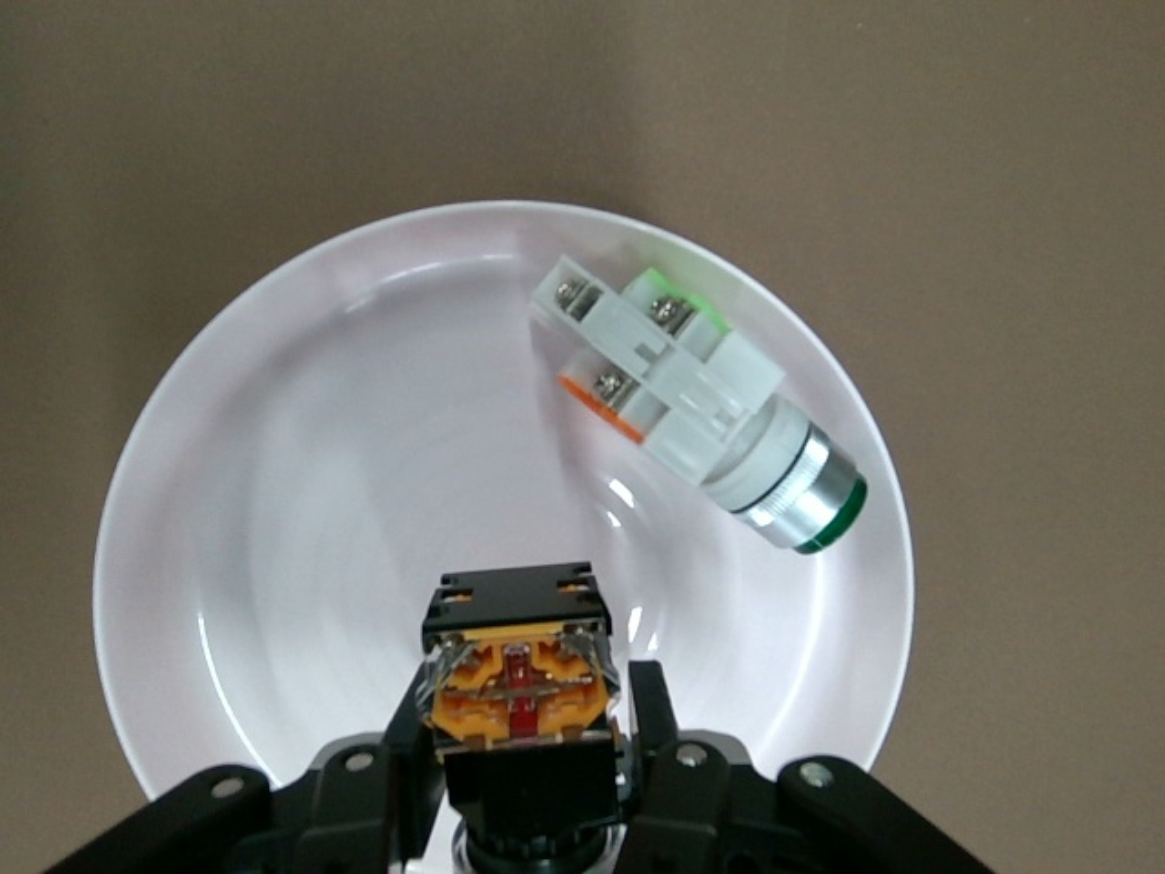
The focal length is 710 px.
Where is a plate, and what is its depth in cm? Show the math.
Pixel: (361, 436)
Edges: (106, 505), (895, 480)
Size in pixels = sqrt((895 - 106)**2 + (505 - 480)**2) = 789 px
Physical size ~ 17.4 cm
Distance = focal length * physical size / size in pixels = 710 * 17.4 / 789 = 15.7 cm
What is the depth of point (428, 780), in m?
0.131
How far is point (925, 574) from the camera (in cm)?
18.5
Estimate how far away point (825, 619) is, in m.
0.177
